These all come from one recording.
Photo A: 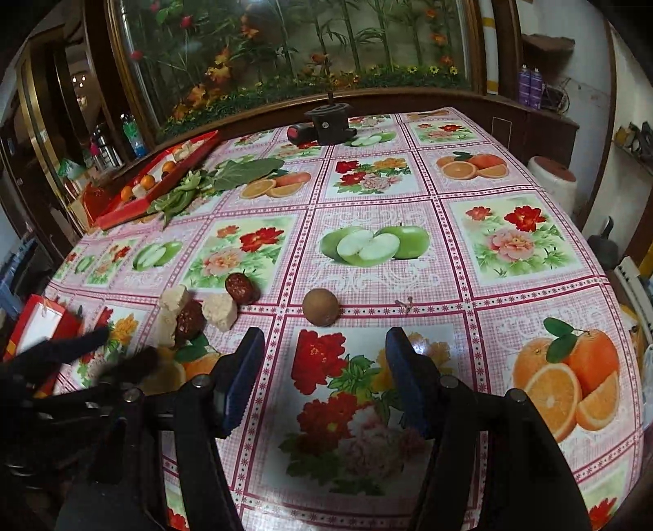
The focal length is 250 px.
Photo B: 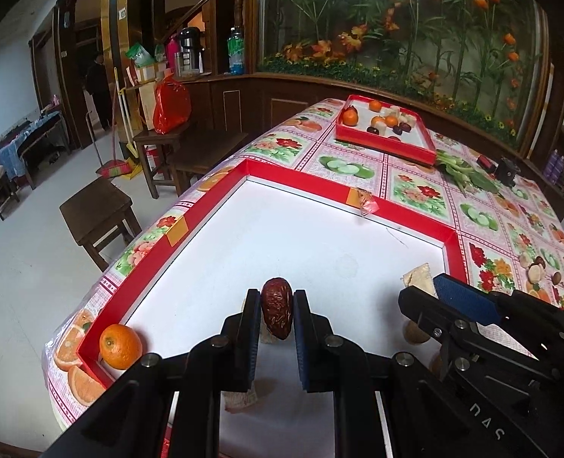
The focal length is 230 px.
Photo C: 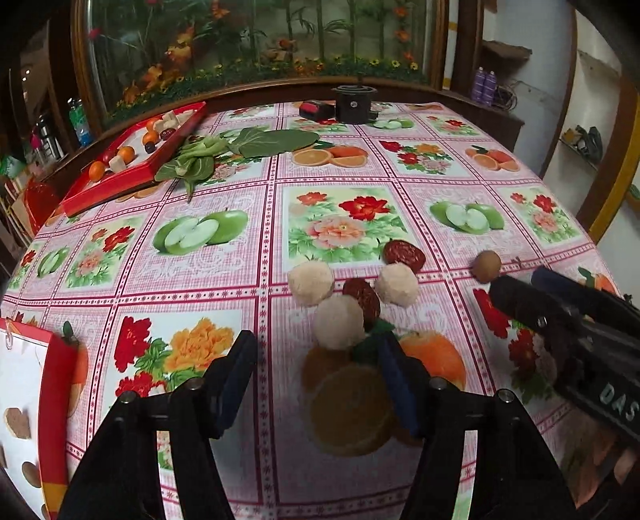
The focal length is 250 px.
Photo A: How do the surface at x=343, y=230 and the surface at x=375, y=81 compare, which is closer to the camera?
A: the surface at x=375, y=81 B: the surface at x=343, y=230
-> B
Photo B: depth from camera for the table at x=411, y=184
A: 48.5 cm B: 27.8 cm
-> B
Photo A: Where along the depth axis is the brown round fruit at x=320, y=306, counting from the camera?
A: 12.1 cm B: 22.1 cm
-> A
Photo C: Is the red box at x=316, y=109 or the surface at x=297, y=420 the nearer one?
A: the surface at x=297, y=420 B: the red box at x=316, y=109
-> A
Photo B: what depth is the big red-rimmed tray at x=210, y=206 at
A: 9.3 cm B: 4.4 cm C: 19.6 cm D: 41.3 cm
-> C
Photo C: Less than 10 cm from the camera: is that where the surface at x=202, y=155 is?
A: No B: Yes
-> A
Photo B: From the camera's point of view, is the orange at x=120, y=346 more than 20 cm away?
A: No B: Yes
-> A
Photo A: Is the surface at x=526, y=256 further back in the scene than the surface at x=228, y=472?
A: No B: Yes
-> B
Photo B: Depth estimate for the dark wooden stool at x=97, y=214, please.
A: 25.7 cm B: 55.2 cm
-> B
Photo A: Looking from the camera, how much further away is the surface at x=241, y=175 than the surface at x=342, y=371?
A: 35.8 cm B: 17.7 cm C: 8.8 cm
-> B
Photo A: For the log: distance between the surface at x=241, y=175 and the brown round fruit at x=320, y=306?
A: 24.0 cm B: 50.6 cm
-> A
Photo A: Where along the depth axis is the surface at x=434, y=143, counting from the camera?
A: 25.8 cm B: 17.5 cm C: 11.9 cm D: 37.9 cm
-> A
